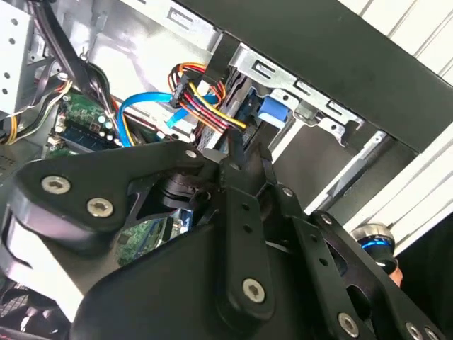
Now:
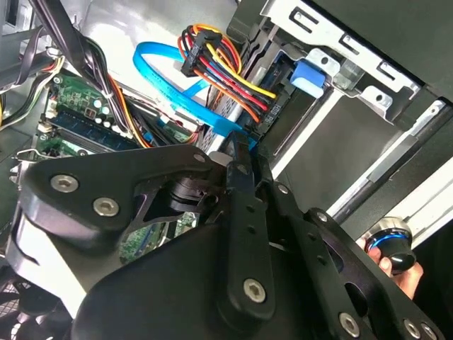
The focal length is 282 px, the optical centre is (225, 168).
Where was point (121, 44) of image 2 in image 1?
[123, 67]
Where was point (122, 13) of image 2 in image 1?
[124, 40]
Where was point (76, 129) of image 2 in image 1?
[82, 142]
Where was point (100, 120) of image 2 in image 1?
[103, 134]
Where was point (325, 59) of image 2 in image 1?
[286, 96]
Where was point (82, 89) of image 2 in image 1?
[88, 106]
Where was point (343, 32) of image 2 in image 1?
[296, 79]
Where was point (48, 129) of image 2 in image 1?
[57, 142]
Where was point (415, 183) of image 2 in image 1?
[367, 198]
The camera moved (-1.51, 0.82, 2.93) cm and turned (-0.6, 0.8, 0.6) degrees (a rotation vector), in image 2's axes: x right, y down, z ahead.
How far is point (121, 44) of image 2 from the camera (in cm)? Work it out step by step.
Same point in image 1: (123, 67)
Lens distortion: small
With the camera's turn undone = (123, 67) rotated by (0.6, -0.8, -0.6) degrees = (117, 64)
Disparity in y = 64 - 44 = 20 px
Pixels from centre = 64 - 168 = -104 px
Depth = (focal length · move down - pixels from centre · move ahead) / disparity = (282 · 0.82 - (-104) · 2.93) / 20 = (231.24 - (-304.72)) / 20 = 535.96 / 20 = 26.8 cm
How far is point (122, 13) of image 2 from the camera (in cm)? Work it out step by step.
Same point in image 1: (124, 40)
Lens distortion: small
With the camera's turn undone = (124, 40) rotated by (0.6, -0.8, -0.6) degrees = (118, 37)
Disparity in y = 37 - 13 = 24 px
Pixels from centre = 37 - 168 = -131 px
Depth = (focal length · move down - pixels from centre · move ahead) / disparity = (282 · 0.82 - (-131) · 2.93) / 24 = (231.24 - (-383.83)) / 24 = 615.07 / 24 = 25.6 cm
